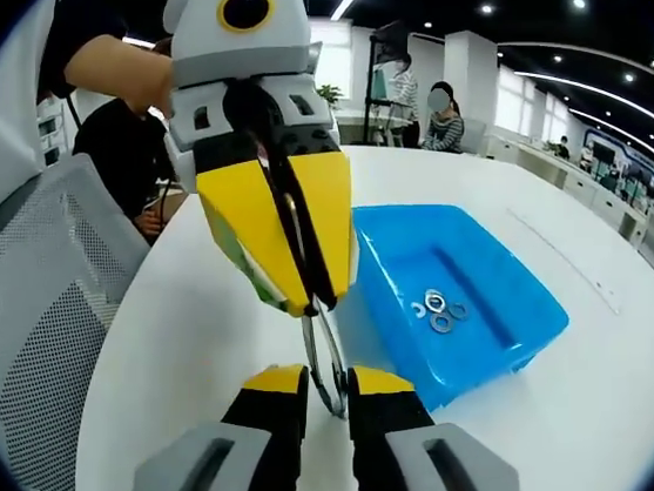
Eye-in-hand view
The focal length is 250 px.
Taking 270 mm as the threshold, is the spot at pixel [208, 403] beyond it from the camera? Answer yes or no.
No
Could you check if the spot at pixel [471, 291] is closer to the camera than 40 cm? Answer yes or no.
Yes
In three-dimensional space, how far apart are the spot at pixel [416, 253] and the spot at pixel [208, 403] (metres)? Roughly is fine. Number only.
0.22
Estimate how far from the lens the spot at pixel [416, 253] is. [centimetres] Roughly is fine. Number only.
24
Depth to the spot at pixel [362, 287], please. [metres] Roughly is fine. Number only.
0.20
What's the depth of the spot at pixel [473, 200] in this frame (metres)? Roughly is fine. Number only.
0.39
